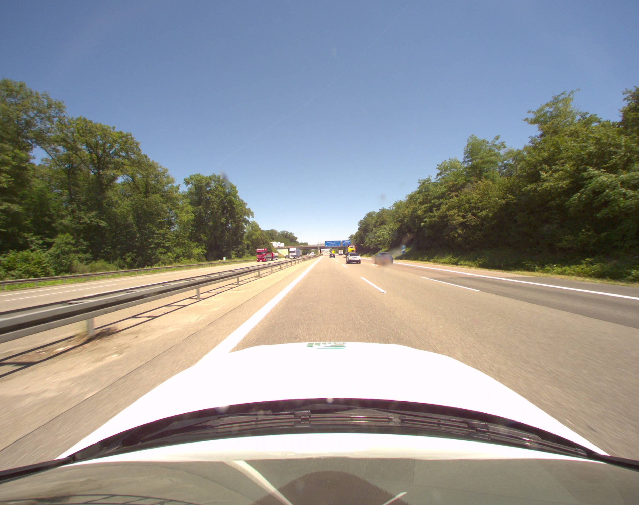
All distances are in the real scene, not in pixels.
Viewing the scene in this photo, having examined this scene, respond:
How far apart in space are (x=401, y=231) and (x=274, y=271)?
43.9 meters

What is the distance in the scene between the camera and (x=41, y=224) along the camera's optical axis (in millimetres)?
43184

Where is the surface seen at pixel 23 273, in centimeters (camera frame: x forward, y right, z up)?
(3016, -3563, -253)

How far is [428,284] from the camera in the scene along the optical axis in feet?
38.2

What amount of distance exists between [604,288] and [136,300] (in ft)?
53.0

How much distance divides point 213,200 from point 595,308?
7735 centimetres

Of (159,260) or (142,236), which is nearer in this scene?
(142,236)

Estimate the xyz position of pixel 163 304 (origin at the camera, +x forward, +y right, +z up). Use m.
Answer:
(8.24, -5.16, -1.72)

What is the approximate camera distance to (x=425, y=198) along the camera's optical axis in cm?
4766

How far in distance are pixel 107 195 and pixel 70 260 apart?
63.8 feet

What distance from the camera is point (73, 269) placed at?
37.0 m

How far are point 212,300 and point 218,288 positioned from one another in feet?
11.0

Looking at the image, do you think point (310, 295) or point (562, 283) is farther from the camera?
point (562, 283)

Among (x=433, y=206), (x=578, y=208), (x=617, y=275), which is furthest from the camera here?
(x=433, y=206)

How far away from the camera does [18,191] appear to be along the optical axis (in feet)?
119

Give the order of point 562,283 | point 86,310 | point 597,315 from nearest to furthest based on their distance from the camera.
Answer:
point 86,310 → point 597,315 → point 562,283

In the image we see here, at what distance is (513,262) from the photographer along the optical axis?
19740mm

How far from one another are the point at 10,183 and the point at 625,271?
58.4m

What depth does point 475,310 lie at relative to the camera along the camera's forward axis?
630 cm

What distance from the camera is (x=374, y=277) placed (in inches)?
600

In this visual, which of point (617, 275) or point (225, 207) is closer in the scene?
point (617, 275)

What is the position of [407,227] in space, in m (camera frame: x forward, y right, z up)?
(56.12, 20.25, 5.64)

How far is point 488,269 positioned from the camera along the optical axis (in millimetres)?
20101
